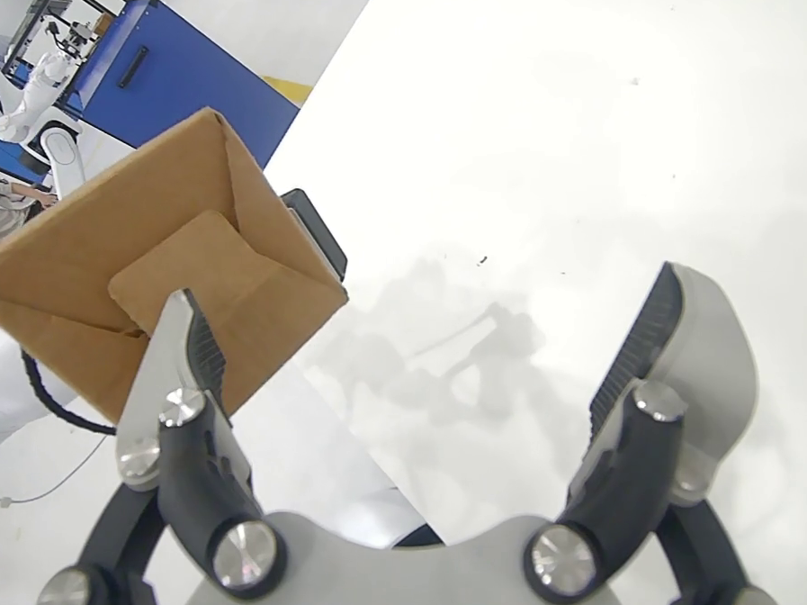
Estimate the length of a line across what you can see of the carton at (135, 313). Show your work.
True span ≈ 8.7 cm
Edge pixels: (53, 371), (287, 207)
Apparent span = √((287 - 53)² + (371 - 207)²) = 286 px
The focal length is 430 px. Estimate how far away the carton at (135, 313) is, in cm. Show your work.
Depth = focal length × true span / apparent span = 430 × 8.7 / 286 = 13.1 cm
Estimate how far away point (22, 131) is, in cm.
179.6
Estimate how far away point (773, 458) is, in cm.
24.2
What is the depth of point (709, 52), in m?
0.354
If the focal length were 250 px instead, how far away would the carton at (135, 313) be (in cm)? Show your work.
Depth = focal length × true span / apparent span = 250 × 8.7 / 286 = 7.6 cm
